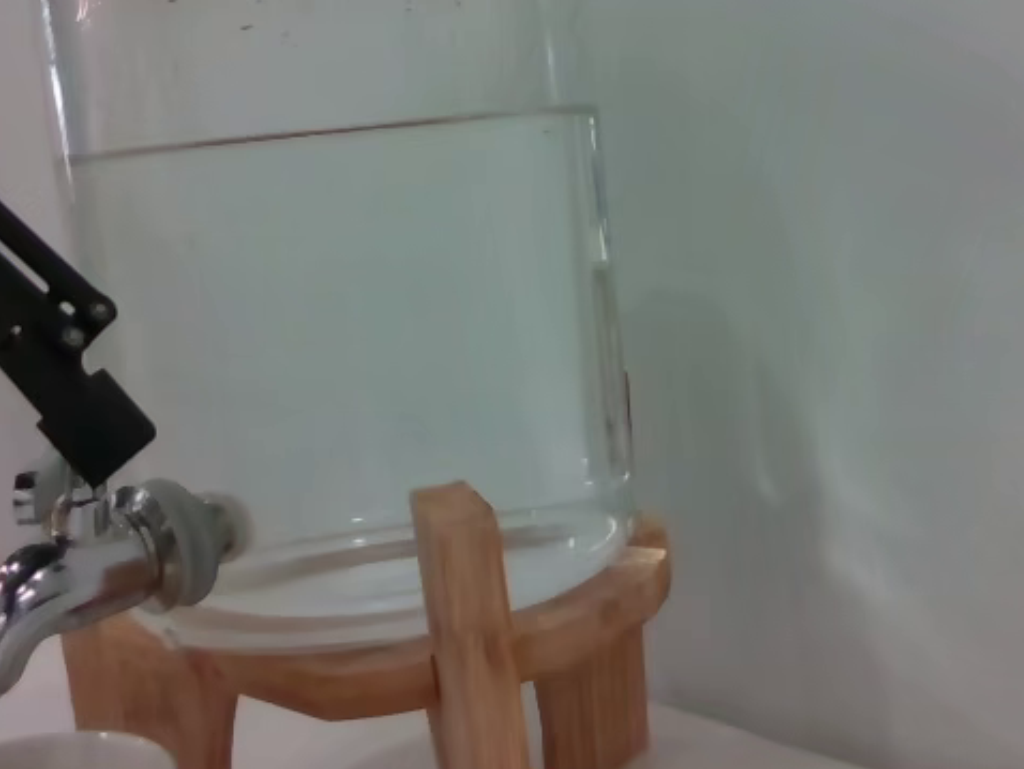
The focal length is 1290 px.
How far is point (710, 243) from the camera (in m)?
0.47
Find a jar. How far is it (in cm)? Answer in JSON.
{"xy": [324, 110], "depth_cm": 31.5}
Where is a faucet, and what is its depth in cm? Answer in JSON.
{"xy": [148, 545], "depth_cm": 32.0}
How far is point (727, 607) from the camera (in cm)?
49.8
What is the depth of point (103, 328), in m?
0.30
